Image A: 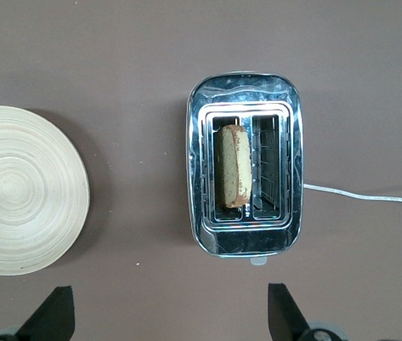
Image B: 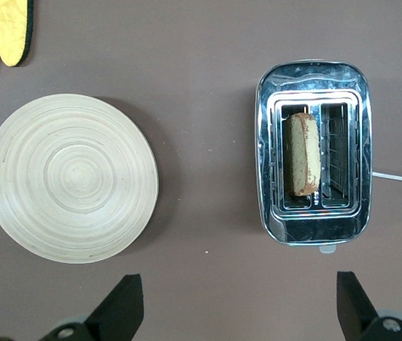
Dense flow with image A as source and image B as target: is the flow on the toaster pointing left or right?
right
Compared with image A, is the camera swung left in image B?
yes
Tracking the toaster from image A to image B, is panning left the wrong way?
yes
